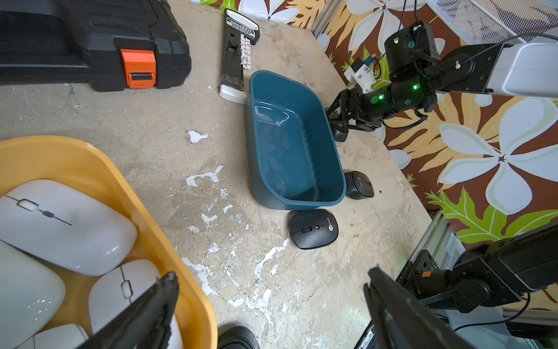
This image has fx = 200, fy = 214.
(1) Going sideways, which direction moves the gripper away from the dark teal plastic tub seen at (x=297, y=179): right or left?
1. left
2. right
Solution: 1.
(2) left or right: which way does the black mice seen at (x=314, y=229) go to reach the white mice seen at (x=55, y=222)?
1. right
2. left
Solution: 2.
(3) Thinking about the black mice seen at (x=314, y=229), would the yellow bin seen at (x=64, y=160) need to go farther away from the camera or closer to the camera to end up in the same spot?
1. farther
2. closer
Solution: 1.
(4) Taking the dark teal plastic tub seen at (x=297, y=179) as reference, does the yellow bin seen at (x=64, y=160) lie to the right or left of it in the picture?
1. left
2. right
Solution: 1.
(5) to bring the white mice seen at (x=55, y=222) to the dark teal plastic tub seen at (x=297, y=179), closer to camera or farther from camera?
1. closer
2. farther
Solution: 2.
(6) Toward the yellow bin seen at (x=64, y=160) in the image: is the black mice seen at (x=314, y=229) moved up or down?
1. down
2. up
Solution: 2.
